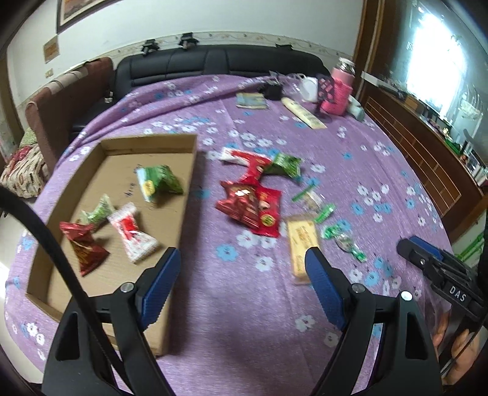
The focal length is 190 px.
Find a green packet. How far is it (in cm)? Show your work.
Location: (285, 164)
Opposite edges: (270, 163), (300, 170)
Size in the image = √((300 − 270)² + (170 − 163)²) = 31 px
Real size ≈ 4.5 cm
Distance from the camera = focal length × real size ÷ size in the image = 190 × 4.5 ÷ 31 = 27.6 cm
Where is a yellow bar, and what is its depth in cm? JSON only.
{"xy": [300, 244], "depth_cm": 20.1}
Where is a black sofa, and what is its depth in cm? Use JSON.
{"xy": [213, 65], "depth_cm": 113.2}
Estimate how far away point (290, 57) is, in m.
1.15
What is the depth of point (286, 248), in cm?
20.9
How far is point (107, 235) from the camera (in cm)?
19.0
